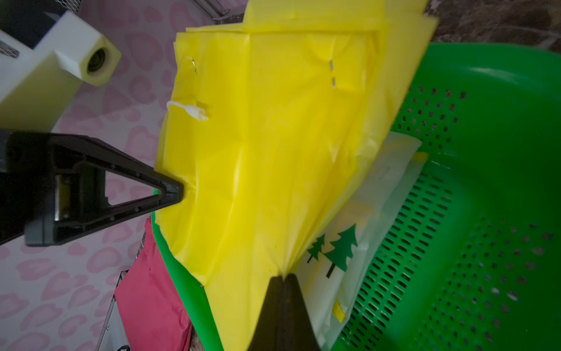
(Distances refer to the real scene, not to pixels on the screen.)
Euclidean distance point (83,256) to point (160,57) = 0.508 m
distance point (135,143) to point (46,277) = 0.352 m
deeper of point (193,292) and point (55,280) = Point (55,280)
